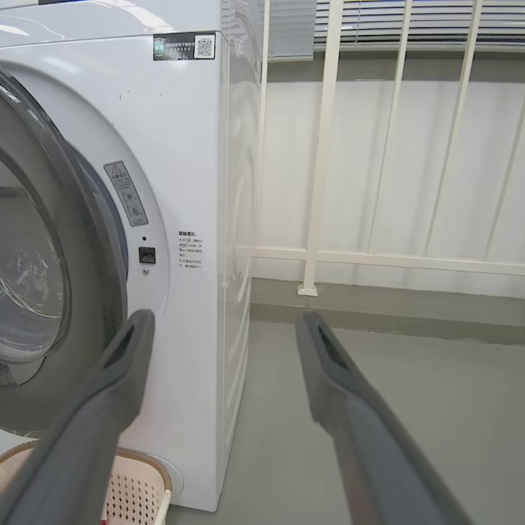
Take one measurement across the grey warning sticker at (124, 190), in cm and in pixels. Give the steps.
Physical span: about 8.4 cm
Endpoints: (112, 162), (141, 225)
Apparent span = sqrt((141 - 112)^2 + (225 - 162)^2) = 69 px
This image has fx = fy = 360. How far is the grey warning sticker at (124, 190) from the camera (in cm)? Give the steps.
Distance = focal length * physical span / apparent span = 360 * 8.4 / 69 = 43.8 cm
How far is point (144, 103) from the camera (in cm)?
39.9
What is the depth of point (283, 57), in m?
1.228
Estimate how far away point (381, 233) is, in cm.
136.4
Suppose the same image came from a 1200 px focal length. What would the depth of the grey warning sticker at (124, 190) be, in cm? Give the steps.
Distance = focal length * physical span / apparent span = 1200 * 8.4 / 69 = 146.1 cm
